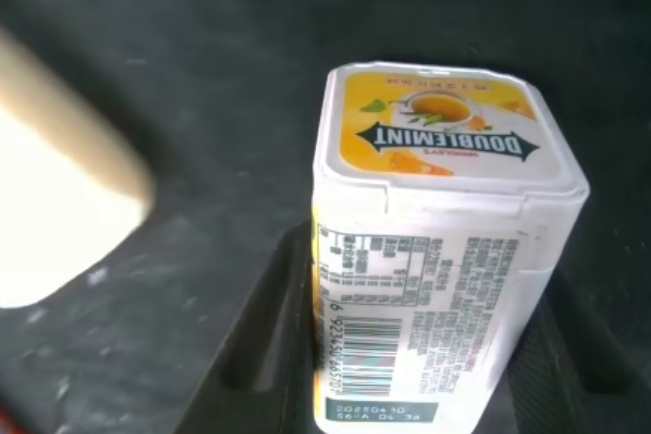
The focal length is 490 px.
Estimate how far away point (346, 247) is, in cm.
9.1
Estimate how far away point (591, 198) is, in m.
0.13
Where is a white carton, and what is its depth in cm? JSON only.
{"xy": [451, 187], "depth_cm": 8.3}
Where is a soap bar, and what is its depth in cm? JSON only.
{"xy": [24, 181], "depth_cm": 10.5}
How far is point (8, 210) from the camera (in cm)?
11.0
